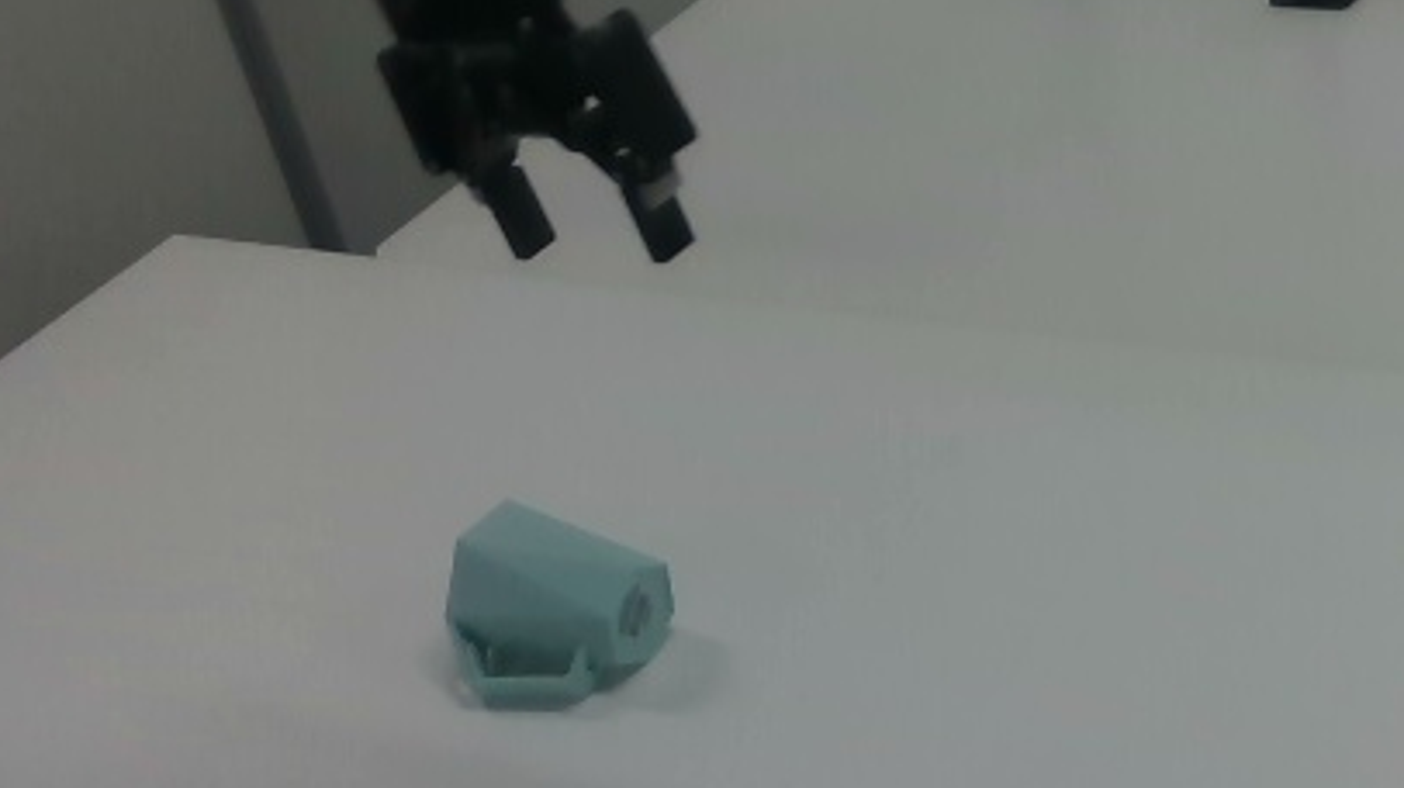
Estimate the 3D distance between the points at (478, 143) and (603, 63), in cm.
10.4
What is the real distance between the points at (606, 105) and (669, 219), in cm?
6.0
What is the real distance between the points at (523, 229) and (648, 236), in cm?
9.1
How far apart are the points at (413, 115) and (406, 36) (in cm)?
8.0
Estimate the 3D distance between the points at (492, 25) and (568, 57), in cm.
3.2
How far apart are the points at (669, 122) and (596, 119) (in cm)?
3.1
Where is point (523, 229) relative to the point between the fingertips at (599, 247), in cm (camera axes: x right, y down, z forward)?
-3.8, -1.0, 2.0
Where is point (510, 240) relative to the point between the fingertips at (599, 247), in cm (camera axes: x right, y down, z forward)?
-4.3, -0.5, 1.7
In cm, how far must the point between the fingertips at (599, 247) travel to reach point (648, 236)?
5.1
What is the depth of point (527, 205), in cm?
92.9
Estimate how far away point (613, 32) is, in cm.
82.0
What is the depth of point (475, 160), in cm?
90.1
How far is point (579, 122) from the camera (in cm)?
84.4
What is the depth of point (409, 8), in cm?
82.1
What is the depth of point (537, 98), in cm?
84.2
